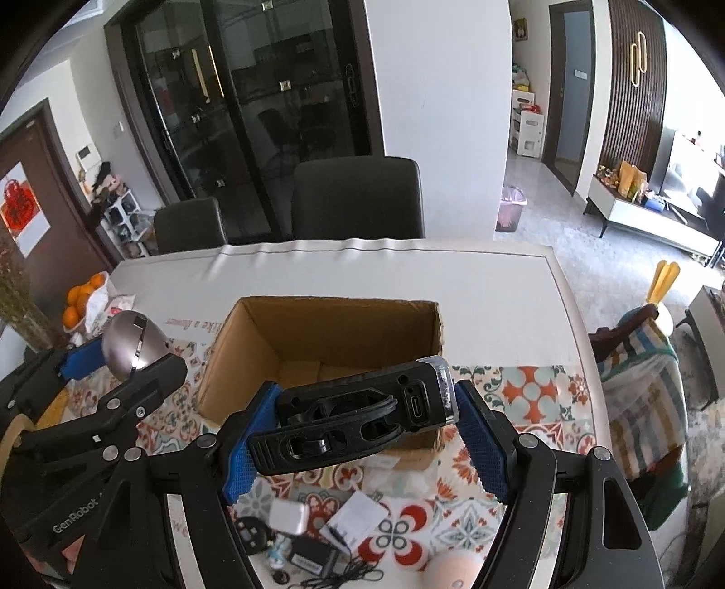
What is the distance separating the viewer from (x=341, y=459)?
0.265 feet

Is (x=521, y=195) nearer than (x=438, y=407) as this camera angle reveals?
No

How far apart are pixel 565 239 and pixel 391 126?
1.490 meters

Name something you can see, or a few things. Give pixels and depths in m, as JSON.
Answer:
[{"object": "paper card", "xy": [358, 517], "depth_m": 0.261}, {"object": "patterned tablecloth", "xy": [530, 390], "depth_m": 0.343}, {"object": "white charger", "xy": [288, 517], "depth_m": 0.256}, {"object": "box", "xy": [254, 335], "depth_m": 0.328}]

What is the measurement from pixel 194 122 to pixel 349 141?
103.2 cm

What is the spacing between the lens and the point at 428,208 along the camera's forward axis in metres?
1.390

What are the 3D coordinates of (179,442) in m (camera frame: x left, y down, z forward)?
(0.311, 0.216, 0.349)

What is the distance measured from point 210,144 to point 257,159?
38.5cm

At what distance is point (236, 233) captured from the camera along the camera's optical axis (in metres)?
1.866

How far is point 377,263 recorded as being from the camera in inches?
21.57

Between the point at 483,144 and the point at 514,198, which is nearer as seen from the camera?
the point at 483,144

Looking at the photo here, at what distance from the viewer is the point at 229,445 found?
2.78 inches

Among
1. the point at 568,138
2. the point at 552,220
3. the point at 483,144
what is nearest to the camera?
the point at 483,144

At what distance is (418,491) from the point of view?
0.937ft

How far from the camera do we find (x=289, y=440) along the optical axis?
7.9cm

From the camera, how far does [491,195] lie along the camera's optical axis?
126.4cm

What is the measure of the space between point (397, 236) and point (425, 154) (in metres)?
0.724

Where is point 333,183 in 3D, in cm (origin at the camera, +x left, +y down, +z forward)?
(9.0, -35.0, 70.2)
